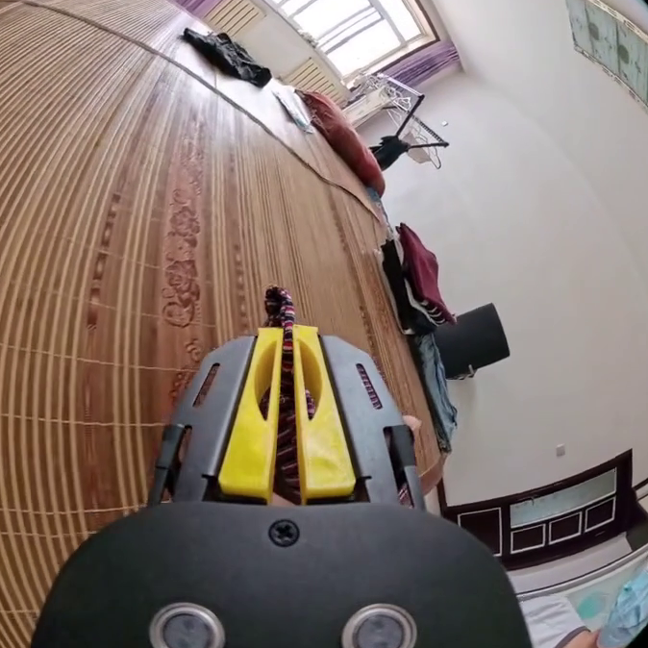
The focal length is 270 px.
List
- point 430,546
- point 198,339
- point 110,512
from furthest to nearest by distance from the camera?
point 198,339, point 110,512, point 430,546

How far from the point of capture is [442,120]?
3561mm

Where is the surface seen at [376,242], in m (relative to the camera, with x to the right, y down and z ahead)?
(0.244, -0.369, 1.207)

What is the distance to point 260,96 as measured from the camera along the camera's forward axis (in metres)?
0.922

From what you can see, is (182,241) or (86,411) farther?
(182,241)

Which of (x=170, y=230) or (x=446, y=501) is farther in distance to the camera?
(x=446, y=501)

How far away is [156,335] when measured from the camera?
289 millimetres

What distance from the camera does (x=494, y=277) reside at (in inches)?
125.38

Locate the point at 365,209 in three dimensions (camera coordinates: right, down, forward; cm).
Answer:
(21.6, -56.2, 127.3)

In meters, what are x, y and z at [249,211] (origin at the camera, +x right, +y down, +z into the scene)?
(-0.157, -0.245, 0.545)

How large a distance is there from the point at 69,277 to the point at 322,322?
50.5cm

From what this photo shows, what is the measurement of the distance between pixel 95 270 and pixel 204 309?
0.160 metres

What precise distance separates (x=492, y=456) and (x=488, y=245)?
276.2cm

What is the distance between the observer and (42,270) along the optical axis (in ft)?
0.610

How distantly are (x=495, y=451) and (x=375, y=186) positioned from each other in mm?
3495

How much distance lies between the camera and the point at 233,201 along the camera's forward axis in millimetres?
509

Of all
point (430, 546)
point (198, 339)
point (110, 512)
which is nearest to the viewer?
point (430, 546)

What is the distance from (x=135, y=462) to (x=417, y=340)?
3.700 feet

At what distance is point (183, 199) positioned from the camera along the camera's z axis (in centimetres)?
39.5

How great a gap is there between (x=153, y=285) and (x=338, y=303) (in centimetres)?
50.8

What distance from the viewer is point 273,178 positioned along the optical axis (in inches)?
27.28

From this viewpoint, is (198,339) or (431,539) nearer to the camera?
(431,539)

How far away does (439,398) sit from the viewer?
1.176 meters
